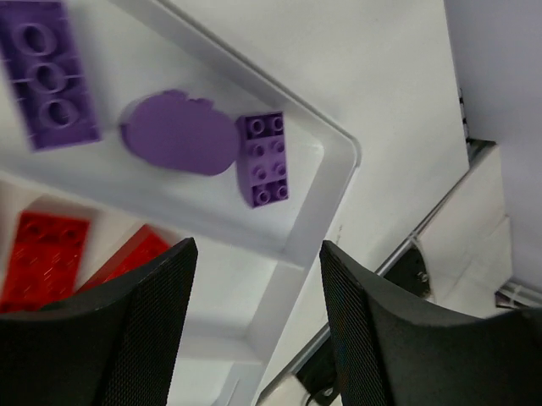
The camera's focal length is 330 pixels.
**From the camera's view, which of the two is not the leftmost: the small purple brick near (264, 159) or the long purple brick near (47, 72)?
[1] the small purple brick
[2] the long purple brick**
[1] the small purple brick

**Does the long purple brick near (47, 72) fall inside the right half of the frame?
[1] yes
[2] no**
[2] no

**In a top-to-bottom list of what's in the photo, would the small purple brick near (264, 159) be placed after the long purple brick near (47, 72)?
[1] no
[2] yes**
[2] yes

